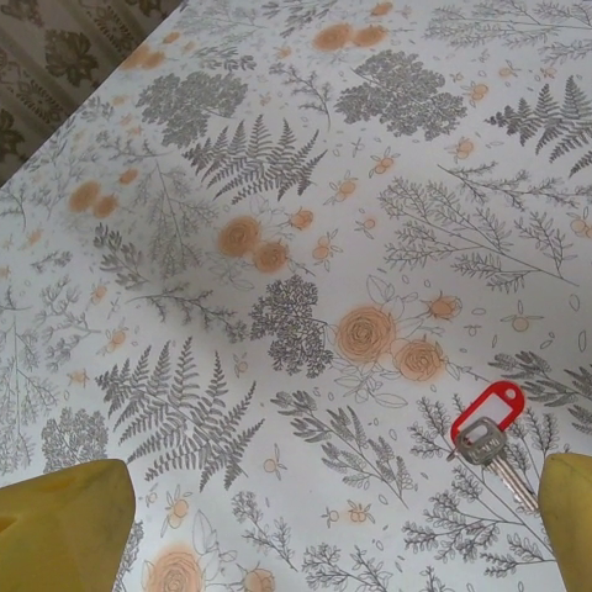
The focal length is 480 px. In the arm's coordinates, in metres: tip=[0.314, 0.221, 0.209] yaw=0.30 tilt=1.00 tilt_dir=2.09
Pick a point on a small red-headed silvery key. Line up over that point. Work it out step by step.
Small red-headed silvery key: at (479, 438)
Going straight down, the gripper lands at: (453, 535)
Offset right in the picture ≈ 0.021 m
Offset up in the picture ≈ 0.048 m
Picture right, in the arm's axes = (cos(yaw), sin(yaw)) = (cos(0.30), sin(0.30)) = (0.955, 0.296)
Picture up, in the arm's axes = (-sin(yaw), cos(yaw)) = (-0.296, 0.955)
Move = offset right × picture right + offset up × picture up = 0.021 × (0.955, 0.296) + 0.048 × (-0.296, 0.955) = (0.006, 0.052) m
Target = tip + move = (0.314, 0.221) + (0.006, 0.052) = (0.320, 0.273) m
Length of the move = √(0.006² + 0.052²) = 0.052 m
Lined up before the move (within 0.02 m)? 0.052 ≥ 0.02, so no
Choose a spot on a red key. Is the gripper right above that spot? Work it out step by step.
Red key: at (501, 403)
Going straight down, the gripper lands at: (453, 535)
Offset right in the picture ≈ 0.036 m
Offset up in the picture ≈ 0.066 m
Picture right, in the arm's axes = (cos(yaw), sin(yaw)) = (cos(0.30), sin(0.30)) = (0.955, 0.296)
Picture up, in the arm's axes = (-sin(yaw), cos(yaw)) = (-0.296, 0.955)
Move = offset right × picture right + offset up × picture up = 0.036 × (0.955, 0.296) + 0.066 × (-0.296, 0.955) = (0.015, 0.074) m
Target = tip + move = (0.314, 0.221) + (0.015, 0.074) = (0.329, 0.295) m
Length of the move = √(0.015² + 0.074²) = 0.076 m
Lined up (within 0.02 m)? 0.076 ≥ 0.02, so no
